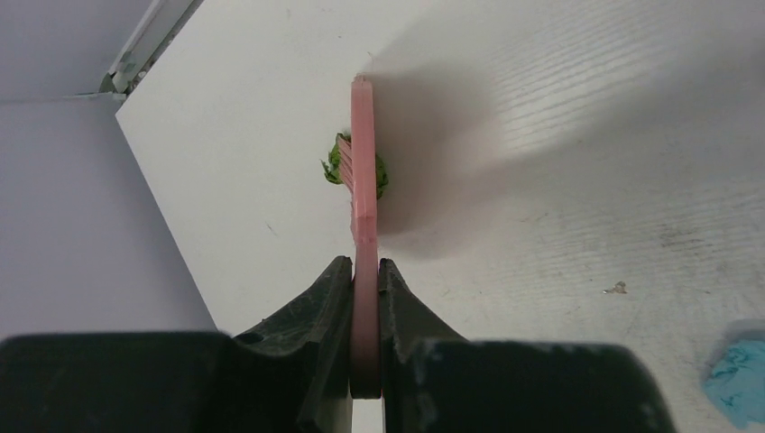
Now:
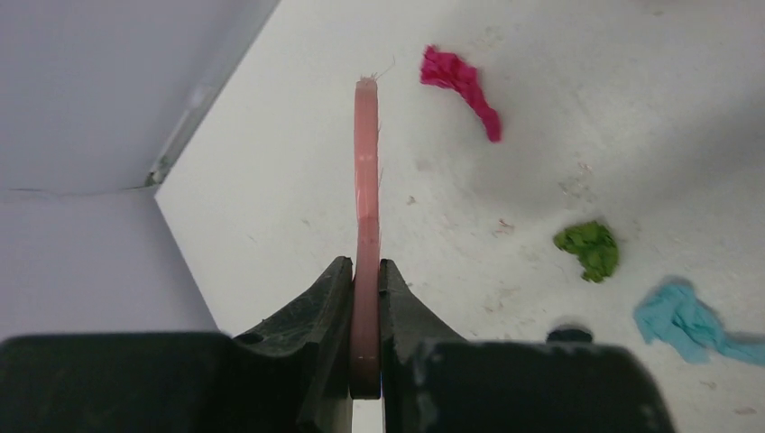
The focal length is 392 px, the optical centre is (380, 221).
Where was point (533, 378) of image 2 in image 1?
on the gripper
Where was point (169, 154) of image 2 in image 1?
[135, 52]
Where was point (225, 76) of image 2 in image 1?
out of view
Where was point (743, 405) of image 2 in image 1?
out of view
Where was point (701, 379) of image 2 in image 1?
out of view
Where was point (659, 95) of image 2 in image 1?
out of view
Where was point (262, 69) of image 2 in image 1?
out of view
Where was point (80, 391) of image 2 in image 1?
on the gripper
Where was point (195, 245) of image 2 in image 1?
[177, 203]
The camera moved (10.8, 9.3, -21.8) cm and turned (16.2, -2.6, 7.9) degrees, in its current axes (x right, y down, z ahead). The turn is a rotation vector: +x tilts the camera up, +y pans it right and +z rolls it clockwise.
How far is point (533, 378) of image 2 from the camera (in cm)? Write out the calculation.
Same point in image 1: it moves with the camera, so can't triangulate
Depth by eye ~ 3.1 cm
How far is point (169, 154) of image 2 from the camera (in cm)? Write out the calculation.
Same point in image 1: (135, 52)
Lens distortion: small
Corrected for the turn = (135, 52) rotated by (-16.2, 2.6, -7.9) degrees = (162, 204)
Shift in y = 204 - 154 = 50 px
Pixels from centre = 204 - 221 = -17 px
Depth = (focal length * move down - pixels from centre * move ahead) / shift = (392 * 9.3 - (-17) * (-21.8)) / 50 = (3645.6 - 370.6) / 50 = 3275 / 50 = 65.5 cm
